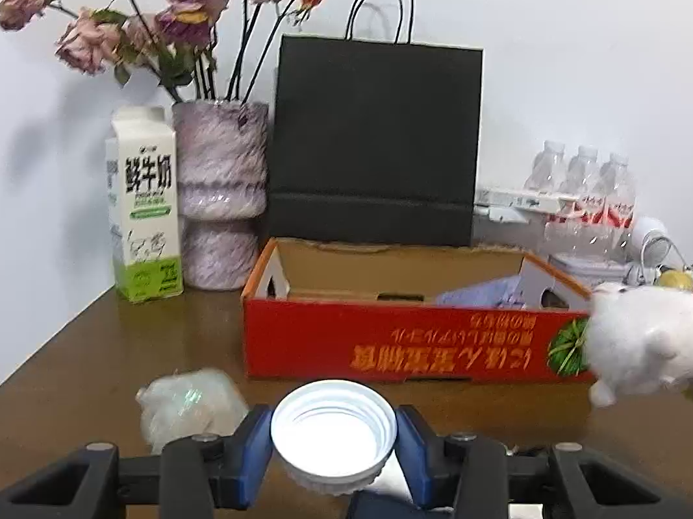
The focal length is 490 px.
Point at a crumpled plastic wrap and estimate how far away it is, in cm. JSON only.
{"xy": [189, 404], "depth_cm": 25.3}
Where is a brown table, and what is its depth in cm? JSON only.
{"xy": [65, 385], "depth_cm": 35.3}
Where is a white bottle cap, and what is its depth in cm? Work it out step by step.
Location: (333, 431)
Edge pixels: (271, 421), (392, 451)
Size in pixels = sqrt((392 - 271)^2 + (451 - 421)^2) = 125 px
Real size: about 3.4 cm
Distance from the camera = focal length * real size / size in pixels = 490 * 3.4 / 125 = 13.3 cm
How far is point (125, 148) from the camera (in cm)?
48.9
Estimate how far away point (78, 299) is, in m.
0.717
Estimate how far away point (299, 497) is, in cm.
25.7
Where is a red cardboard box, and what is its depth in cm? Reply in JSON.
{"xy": [403, 346], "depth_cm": 37.9}
